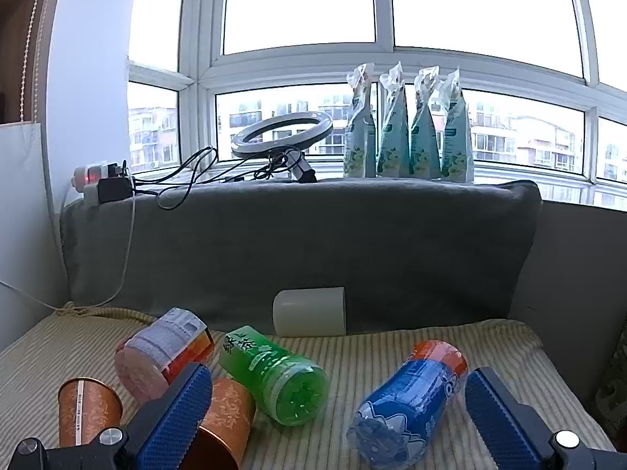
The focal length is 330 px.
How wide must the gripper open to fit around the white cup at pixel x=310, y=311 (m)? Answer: Approx. 0.065m.
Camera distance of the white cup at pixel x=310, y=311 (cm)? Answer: Approx. 43.6cm.
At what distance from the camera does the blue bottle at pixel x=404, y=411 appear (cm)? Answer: Approx. 22.7cm.
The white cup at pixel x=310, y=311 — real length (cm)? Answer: Approx. 9.7cm.
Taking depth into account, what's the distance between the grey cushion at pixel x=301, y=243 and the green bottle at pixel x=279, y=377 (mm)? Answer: Approx. 231mm.
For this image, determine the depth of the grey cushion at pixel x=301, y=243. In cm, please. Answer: Approx. 46.2cm.
